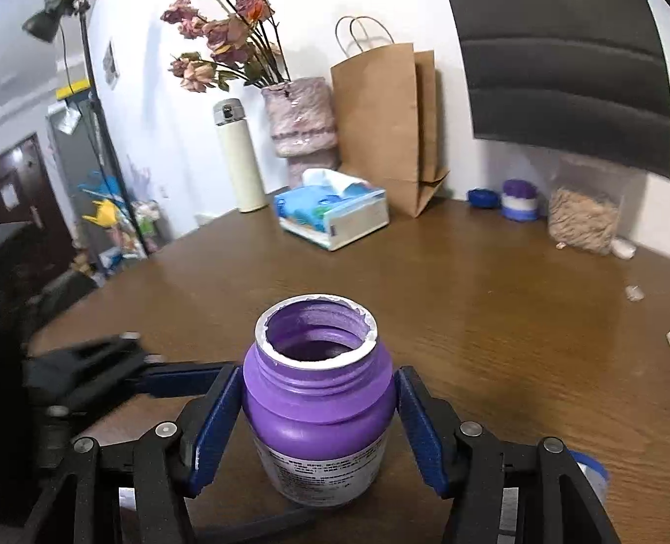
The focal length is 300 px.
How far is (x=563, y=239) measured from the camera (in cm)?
30.0

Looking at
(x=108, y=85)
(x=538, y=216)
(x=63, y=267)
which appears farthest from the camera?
(x=63, y=267)

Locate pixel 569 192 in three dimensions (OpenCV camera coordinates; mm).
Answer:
(283, -101, 274)

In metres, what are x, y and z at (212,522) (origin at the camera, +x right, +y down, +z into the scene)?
(-0.068, 0.140, 0.116)

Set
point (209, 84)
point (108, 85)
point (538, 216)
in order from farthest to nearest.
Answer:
point (108, 85)
point (209, 84)
point (538, 216)

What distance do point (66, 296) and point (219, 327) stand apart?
37.41 inches

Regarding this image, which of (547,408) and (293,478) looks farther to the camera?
(547,408)

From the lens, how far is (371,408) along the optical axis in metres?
0.093

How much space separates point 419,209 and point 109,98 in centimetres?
230.8

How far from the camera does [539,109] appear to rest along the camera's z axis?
229 mm

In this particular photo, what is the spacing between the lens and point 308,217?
0.372 metres

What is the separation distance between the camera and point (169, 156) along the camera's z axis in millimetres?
1200

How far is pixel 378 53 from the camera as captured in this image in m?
0.365

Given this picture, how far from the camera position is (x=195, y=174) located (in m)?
1.101

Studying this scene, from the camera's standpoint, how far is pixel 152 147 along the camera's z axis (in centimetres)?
128.6

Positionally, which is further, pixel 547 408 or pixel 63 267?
pixel 63 267

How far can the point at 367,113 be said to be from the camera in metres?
0.436

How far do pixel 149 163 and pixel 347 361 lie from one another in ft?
6.053

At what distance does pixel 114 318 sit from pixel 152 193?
1.621 meters

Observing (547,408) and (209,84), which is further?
(209,84)

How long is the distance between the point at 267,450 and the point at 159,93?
1.422 m

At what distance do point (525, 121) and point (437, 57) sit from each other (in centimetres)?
20.8

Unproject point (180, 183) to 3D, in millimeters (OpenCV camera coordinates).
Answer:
(-728, -433, 1259)
